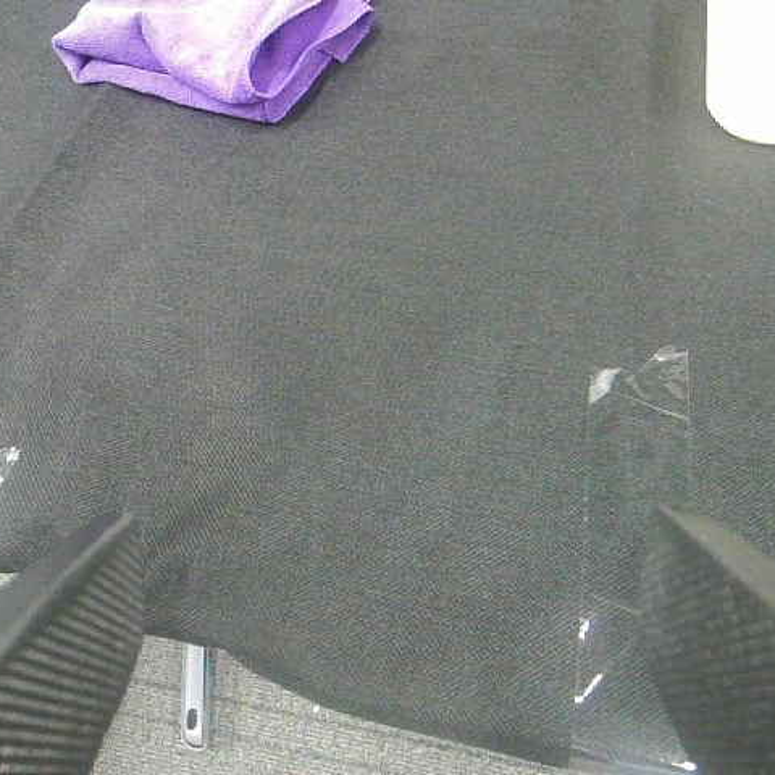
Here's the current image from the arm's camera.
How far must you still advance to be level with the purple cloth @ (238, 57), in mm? 396 mm
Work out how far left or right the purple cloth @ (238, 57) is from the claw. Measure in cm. left by 7.7 cm
